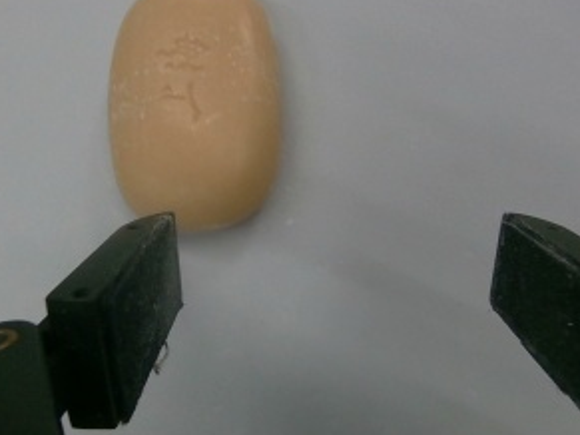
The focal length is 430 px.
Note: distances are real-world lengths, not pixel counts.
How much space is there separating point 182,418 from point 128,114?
0.098m

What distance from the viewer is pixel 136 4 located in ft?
0.487

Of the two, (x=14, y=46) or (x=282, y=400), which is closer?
(x=282, y=400)

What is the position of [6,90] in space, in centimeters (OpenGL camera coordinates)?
(-11.0, 4.9, -17.1)

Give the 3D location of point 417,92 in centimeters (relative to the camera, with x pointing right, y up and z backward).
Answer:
(4.6, 4.5, -15.5)

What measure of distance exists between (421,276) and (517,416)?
5.1cm

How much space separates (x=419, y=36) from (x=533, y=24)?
42mm

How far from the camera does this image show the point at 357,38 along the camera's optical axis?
0.161 m

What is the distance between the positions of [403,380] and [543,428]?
44 mm

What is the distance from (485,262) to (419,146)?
0.045 m

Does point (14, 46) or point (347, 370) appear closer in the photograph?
point (347, 370)

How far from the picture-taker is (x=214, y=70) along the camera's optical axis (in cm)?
13.7

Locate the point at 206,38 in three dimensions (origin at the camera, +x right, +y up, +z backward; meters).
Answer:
(-0.027, 0.057, -0.139)

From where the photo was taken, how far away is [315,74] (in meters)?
0.160

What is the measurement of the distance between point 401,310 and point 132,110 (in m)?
0.107

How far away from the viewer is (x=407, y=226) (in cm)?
14.6

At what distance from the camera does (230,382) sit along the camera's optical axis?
0.463 feet

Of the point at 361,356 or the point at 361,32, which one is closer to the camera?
the point at 361,356

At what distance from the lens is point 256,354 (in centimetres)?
14.2

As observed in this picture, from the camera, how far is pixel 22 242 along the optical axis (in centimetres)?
15.7

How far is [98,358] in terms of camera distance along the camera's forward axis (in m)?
0.066
